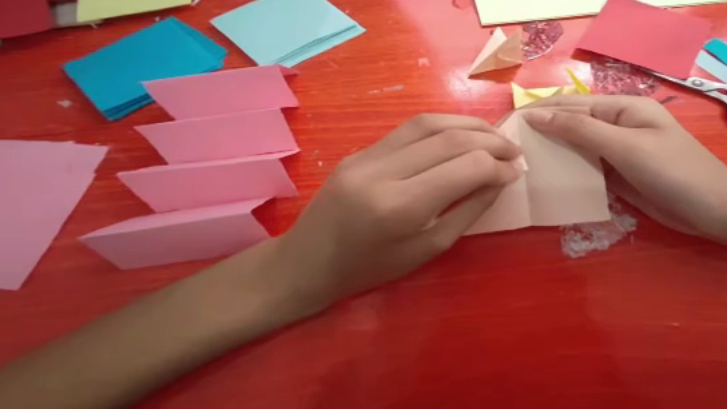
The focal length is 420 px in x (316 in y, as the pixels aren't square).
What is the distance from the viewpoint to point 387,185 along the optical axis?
0.16 m

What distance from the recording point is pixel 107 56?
31.3 centimetres

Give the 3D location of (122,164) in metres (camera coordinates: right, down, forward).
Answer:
(-0.138, -0.035, 0.289)

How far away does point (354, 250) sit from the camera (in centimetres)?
17.6

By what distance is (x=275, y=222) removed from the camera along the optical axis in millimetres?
243

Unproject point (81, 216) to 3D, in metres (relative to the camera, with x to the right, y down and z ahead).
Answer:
(-0.149, 0.002, 0.284)

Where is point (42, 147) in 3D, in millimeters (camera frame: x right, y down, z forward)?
(-191, -51, 307)

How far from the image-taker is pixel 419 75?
257mm

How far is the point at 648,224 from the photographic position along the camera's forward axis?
20.1 centimetres

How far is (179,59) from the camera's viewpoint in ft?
0.98

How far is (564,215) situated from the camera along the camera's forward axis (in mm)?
196

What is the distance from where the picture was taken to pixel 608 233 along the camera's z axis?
0.21 m
